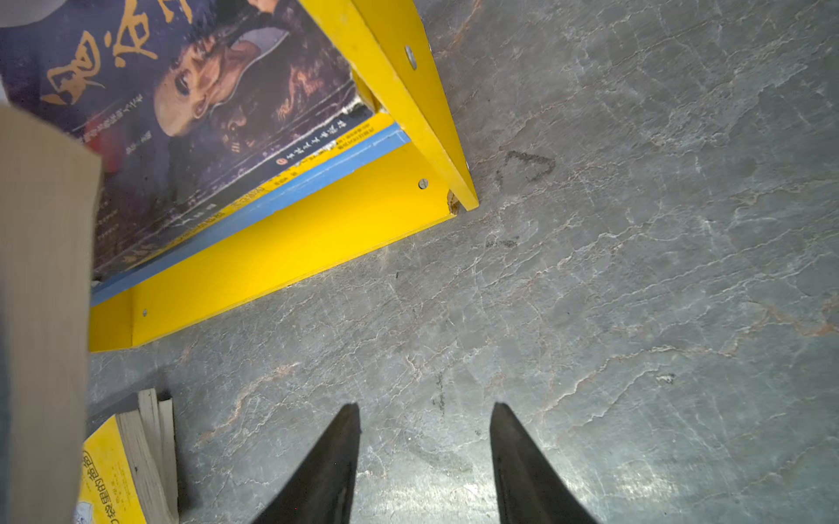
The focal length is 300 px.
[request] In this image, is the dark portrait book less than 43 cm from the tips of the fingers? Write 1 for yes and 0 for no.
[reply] 1
